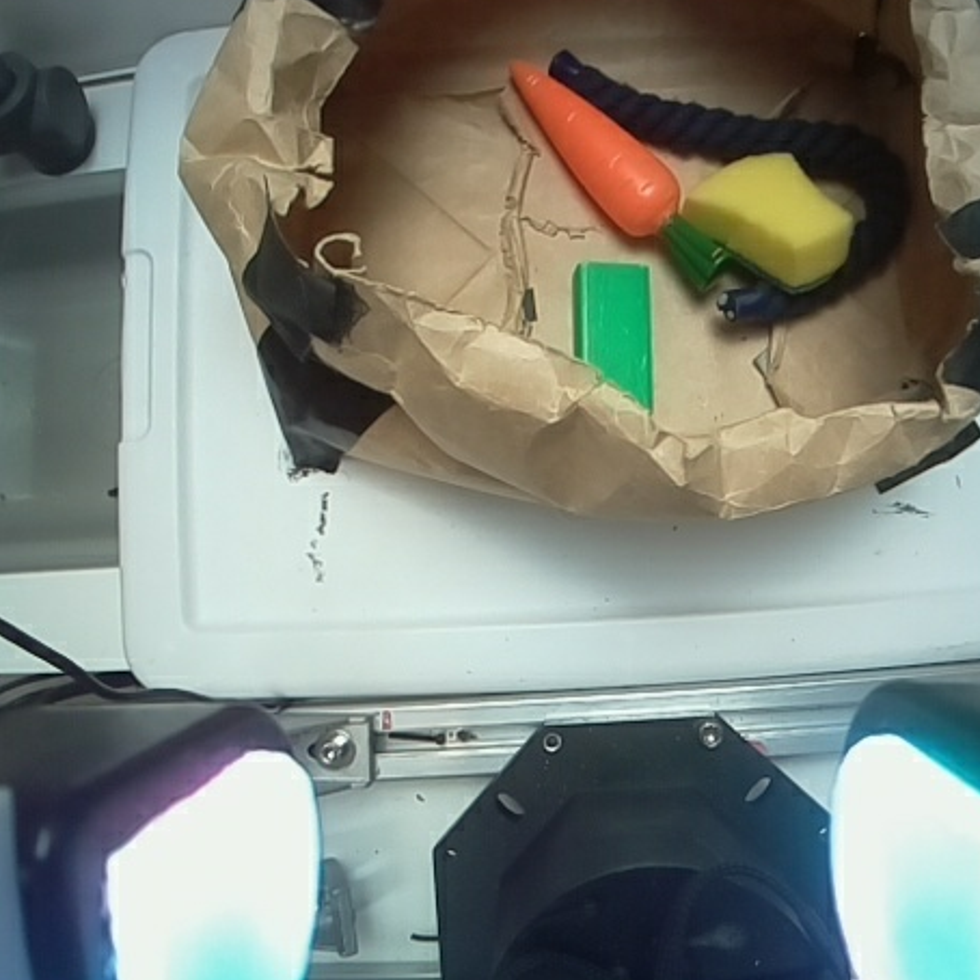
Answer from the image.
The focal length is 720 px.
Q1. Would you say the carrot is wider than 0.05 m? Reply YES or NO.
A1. NO.

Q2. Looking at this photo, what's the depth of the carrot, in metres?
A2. Roughly 0.282 m.

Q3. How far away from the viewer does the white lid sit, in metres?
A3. About 0.290 m.

